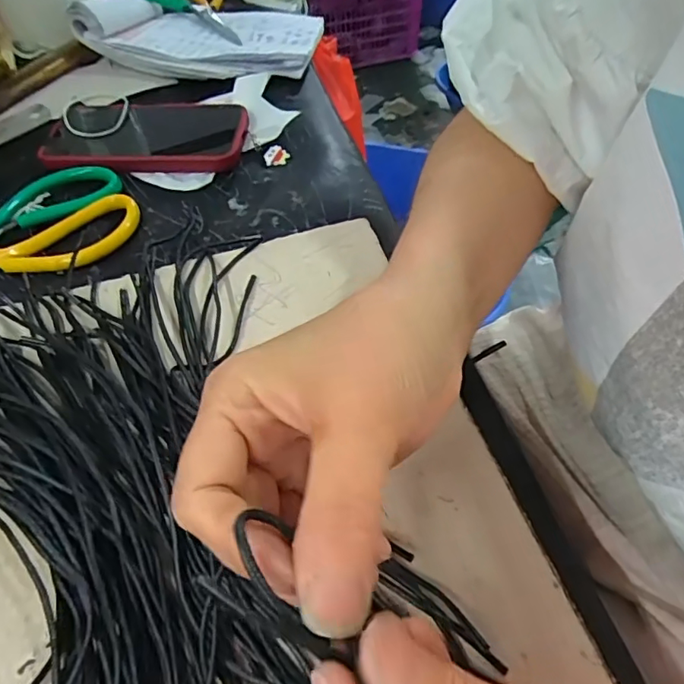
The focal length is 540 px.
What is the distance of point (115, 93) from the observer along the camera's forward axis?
1.658 feet

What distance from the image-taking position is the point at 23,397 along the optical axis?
0.273 meters

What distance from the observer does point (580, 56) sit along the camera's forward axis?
0.250 m

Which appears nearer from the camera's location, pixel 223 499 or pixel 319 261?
pixel 223 499

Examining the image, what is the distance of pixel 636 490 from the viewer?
0.310 m

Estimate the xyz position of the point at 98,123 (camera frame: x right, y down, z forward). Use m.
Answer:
(-0.212, -0.190, 0.459)

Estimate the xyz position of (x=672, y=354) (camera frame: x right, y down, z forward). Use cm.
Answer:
(14.5, 0.5, 24.2)

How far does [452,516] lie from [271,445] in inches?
4.38

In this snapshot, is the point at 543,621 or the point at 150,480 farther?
the point at 150,480

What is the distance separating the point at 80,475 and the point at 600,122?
290 millimetres

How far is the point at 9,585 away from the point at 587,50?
1.147ft

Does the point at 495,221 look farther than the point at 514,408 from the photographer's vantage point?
No

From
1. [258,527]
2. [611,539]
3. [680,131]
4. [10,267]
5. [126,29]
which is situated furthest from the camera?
[126,29]

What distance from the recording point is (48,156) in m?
0.436

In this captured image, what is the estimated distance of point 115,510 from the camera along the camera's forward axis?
0.794ft

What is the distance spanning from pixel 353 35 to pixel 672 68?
2.226m

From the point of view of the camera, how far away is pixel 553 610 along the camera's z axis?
0.225 metres

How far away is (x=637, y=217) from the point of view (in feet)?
0.765

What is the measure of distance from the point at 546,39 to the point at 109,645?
12.96 inches

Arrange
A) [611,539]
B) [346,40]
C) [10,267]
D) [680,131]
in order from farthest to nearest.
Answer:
[346,40] → [10,267] → [611,539] → [680,131]

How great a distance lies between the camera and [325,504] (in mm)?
143

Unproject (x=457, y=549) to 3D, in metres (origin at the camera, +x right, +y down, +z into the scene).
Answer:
(0.049, 0.089, 0.239)

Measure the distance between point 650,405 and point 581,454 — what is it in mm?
105
